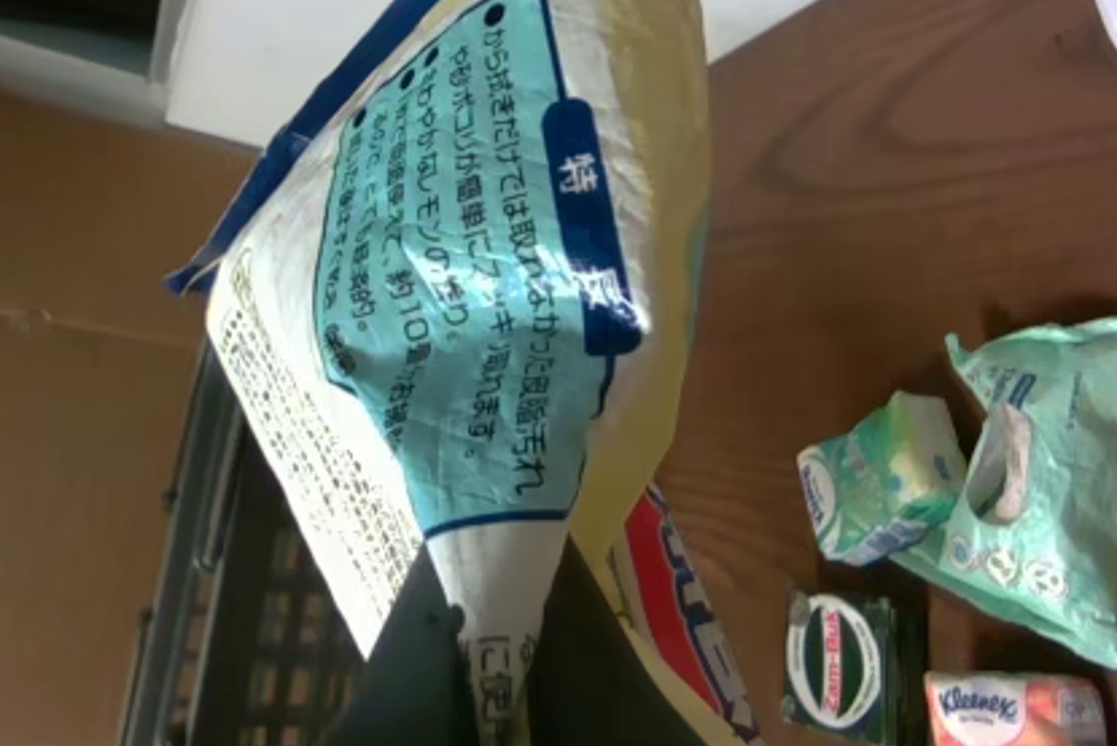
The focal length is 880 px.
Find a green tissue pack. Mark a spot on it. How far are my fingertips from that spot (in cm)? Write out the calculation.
Where the fingertips would meet: pixel (471, 593), depth: about 9.5 cm
Green tissue pack: pixel (878, 478), depth: about 37.7 cm
Forward = object depth - fingertip depth = 37.7 - 9.5 = 28.2 cm
Right of the fingertips: about 17.6 cm
Down from the fingertips: about 5.4 cm
Distance = sqrt(forward^2 + right^2 + down^2) = sqrt(28.2^2 + 17.6^2 + 5.4^2) = 33.7 cm
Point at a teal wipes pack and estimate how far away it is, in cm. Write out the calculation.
Pixel: (1029, 548)
Opposite edges: (1009, 616), (1035, 329)
Size in pixels = sqrt((1035 - 1009)^2 + (616 - 329)^2) = 288 px
Actual size: about 10.8 cm
Depth = focal length * actual size / size in pixels = 880 * 10.8 / 288 = 33.0 cm
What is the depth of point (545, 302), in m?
0.090
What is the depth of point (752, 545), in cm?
48.7
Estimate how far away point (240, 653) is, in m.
0.470
